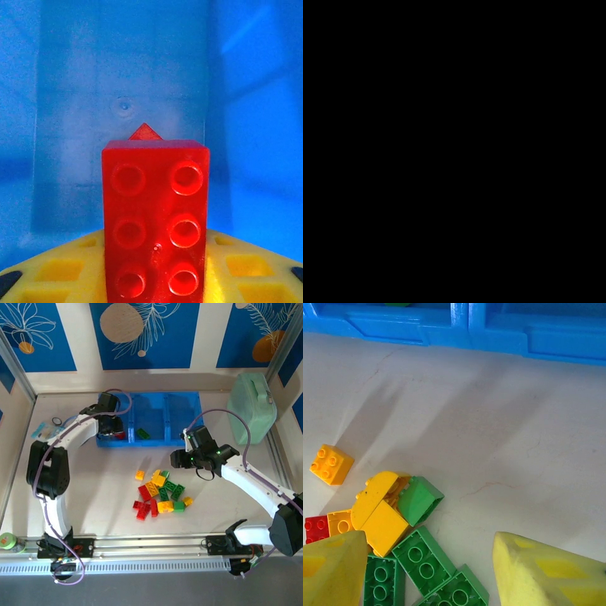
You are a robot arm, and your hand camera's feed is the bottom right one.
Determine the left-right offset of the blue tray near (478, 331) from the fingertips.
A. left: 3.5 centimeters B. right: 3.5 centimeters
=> B.
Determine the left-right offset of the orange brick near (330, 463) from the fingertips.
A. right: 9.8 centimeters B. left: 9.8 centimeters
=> B.
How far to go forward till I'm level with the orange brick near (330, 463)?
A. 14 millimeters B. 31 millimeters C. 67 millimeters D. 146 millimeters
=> D.
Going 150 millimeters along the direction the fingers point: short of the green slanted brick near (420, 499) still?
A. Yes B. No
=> B.
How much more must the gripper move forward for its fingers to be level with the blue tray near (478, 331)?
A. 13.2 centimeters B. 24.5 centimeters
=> A.
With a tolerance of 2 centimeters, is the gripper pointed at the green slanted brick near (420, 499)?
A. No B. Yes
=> A.
